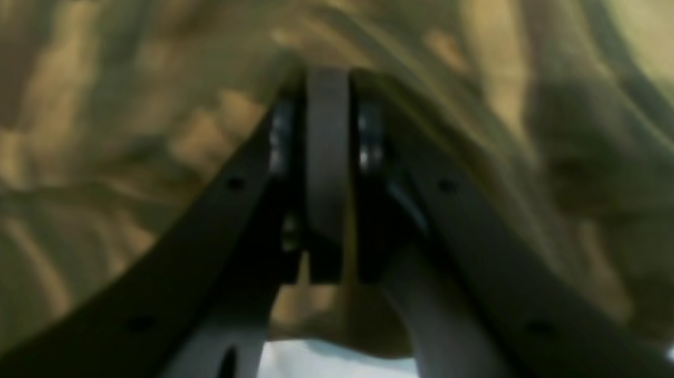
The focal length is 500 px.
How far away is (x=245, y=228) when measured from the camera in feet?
0.245

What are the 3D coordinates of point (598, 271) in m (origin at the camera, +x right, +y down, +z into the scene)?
(0.061, 0.019, 0.118)

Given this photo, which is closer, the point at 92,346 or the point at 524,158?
the point at 92,346

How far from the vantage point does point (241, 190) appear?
0.082 meters

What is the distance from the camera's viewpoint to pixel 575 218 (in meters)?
0.114

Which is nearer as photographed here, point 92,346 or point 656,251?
point 92,346

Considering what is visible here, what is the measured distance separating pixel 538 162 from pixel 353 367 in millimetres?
93

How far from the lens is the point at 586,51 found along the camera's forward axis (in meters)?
0.098

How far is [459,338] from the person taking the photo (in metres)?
0.067

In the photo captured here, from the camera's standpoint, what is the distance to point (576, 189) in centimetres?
11.1

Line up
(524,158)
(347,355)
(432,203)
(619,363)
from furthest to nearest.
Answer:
1. (347,355)
2. (524,158)
3. (432,203)
4. (619,363)

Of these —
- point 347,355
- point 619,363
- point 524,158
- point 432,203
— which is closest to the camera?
point 619,363

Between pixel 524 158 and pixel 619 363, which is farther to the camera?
pixel 524 158

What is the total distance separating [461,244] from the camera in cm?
6.9

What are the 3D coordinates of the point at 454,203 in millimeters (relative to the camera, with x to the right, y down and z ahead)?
(18, 2, 77)

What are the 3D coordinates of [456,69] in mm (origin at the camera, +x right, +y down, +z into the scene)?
(26, -27, 108)

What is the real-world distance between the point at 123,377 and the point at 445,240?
43 millimetres

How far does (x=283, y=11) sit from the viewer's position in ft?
0.383

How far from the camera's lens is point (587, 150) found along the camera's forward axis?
106 mm

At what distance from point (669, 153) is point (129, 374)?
0.106 metres

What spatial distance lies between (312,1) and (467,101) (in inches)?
1.69

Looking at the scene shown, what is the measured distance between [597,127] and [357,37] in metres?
0.055
